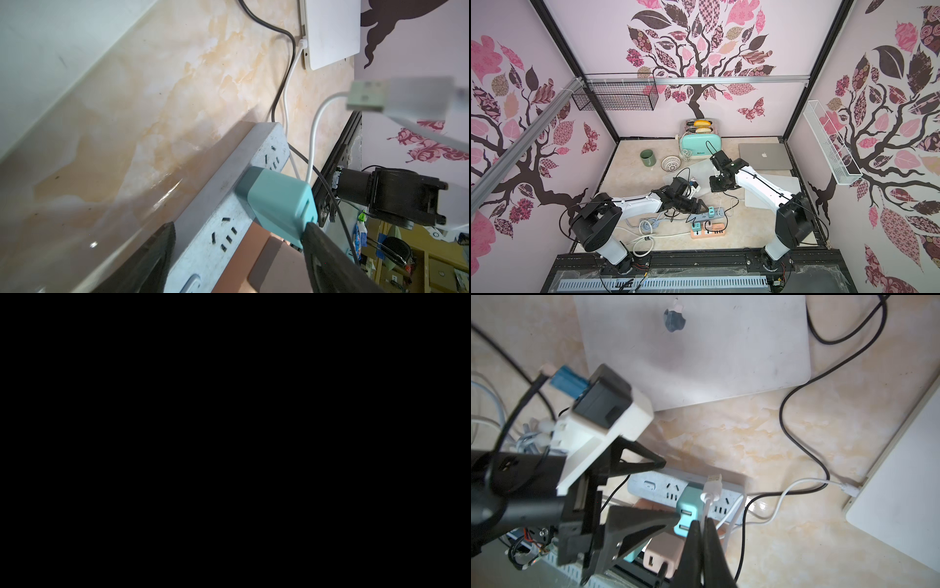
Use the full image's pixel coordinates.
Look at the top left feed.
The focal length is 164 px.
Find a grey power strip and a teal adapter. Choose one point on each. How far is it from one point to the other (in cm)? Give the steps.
Grey power strip: pixel (222, 203), depth ≈ 11.3 cm
Teal adapter: pixel (276, 203), depth ≈ 10.1 cm
Difference across the image ≈ 3.4 cm
Depth difference = 11.3 − 10.1 = 1.2 cm
Total distance = √(difference across the image² + depth difference²) = √(3.4² + 1.2²) = 3.6 cm
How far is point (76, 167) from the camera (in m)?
0.079
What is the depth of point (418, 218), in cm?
25.0
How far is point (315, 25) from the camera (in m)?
0.230
